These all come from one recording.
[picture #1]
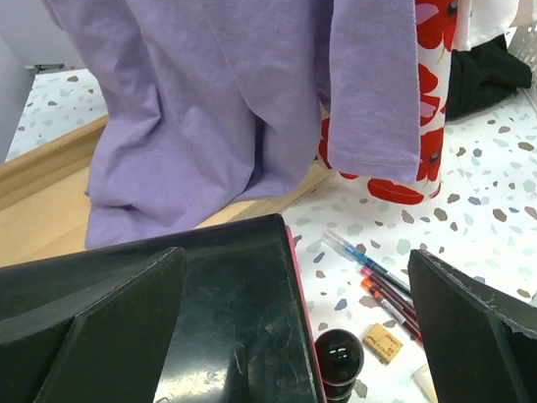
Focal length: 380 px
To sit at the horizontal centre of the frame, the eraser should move left.
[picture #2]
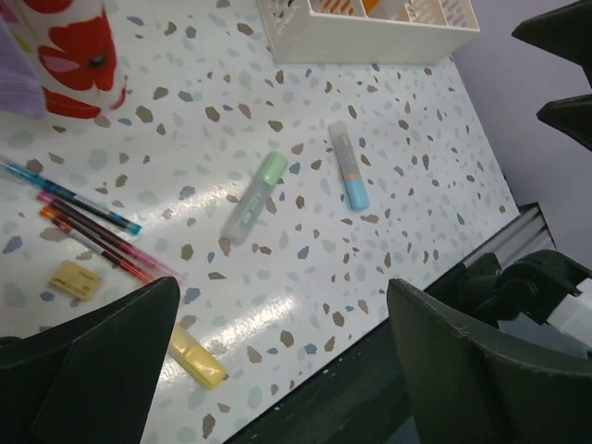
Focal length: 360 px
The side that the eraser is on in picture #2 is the left.
